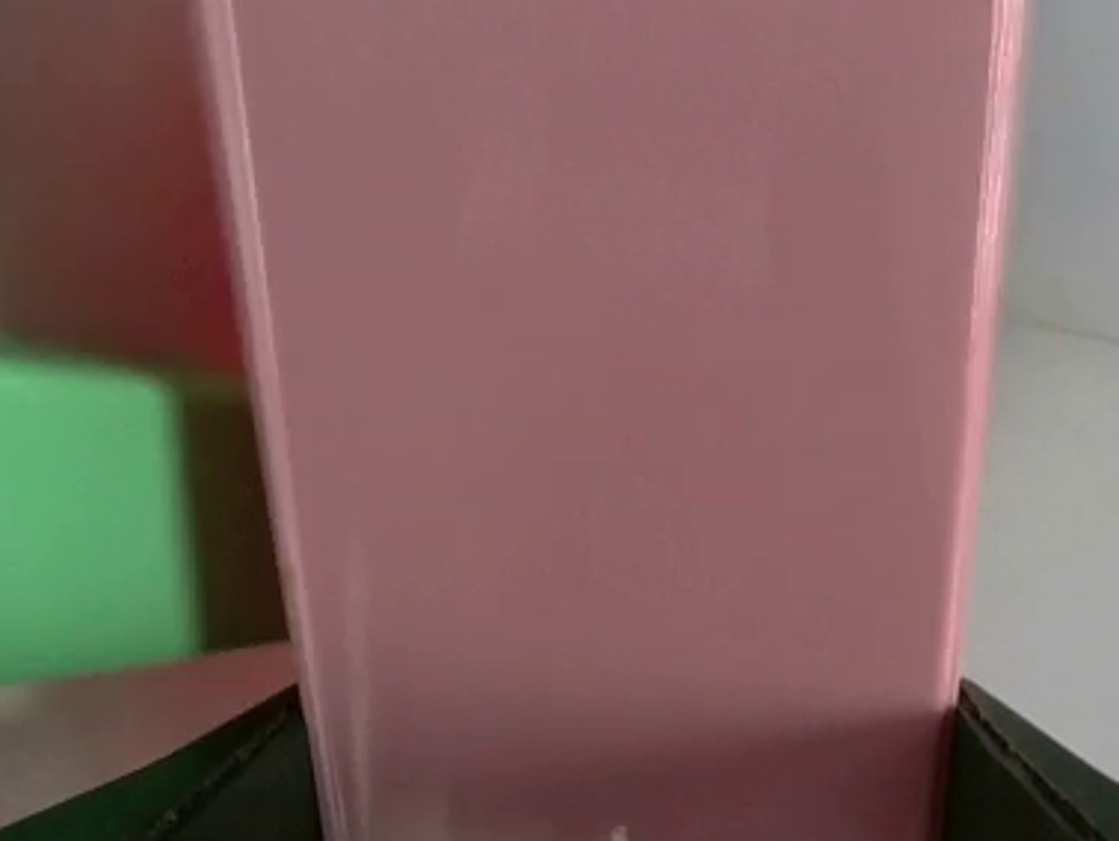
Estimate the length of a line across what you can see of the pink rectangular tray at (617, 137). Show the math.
True size ≈ 7.0 cm
Edges: (282, 534), (966, 534)
Apparent size = 966 − 282 = 684 px
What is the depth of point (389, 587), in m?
0.12
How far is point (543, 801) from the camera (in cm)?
12.8
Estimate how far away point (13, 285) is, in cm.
12.3
